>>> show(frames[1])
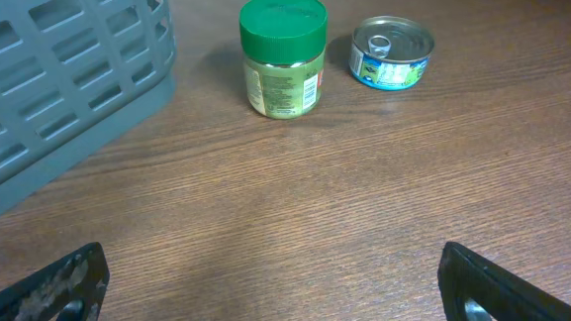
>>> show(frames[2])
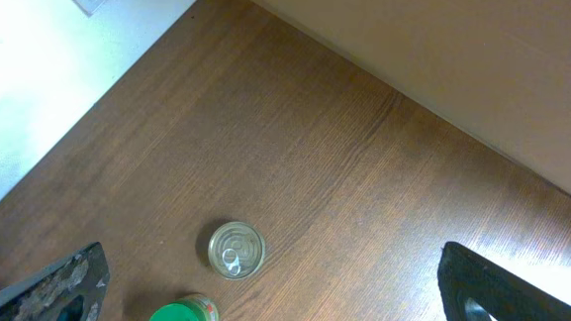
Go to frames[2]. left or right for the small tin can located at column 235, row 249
left
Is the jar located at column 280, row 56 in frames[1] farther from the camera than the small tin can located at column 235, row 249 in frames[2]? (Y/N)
N
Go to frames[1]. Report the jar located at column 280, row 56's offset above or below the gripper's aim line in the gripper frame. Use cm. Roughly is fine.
up: 3 cm
